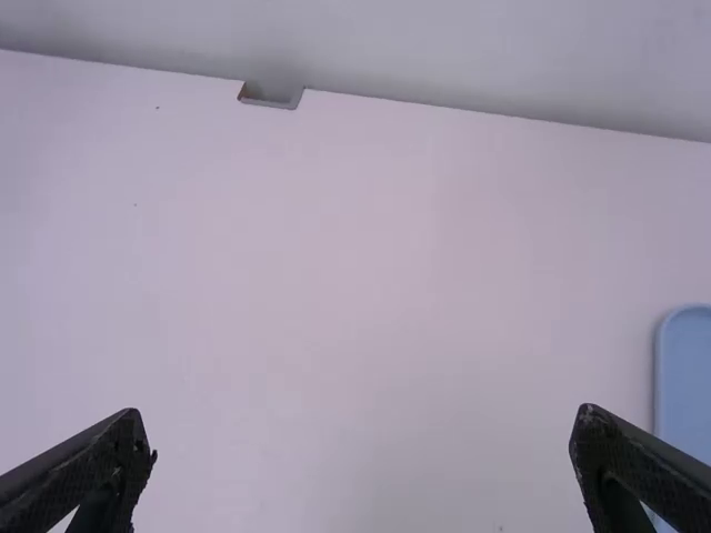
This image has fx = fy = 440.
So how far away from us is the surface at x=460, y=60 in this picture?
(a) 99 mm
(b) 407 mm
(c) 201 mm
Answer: (b) 407 mm
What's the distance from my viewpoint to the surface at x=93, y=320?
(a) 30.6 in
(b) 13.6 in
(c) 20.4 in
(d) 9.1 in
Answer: (b) 13.6 in
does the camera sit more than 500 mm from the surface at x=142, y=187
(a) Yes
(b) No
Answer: (b) No
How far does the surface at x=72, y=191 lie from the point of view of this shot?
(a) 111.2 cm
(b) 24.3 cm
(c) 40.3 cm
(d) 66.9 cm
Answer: (c) 40.3 cm
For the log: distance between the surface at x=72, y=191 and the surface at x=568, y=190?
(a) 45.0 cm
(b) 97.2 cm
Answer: (a) 45.0 cm
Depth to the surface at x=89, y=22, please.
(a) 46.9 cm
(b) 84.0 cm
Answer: (a) 46.9 cm
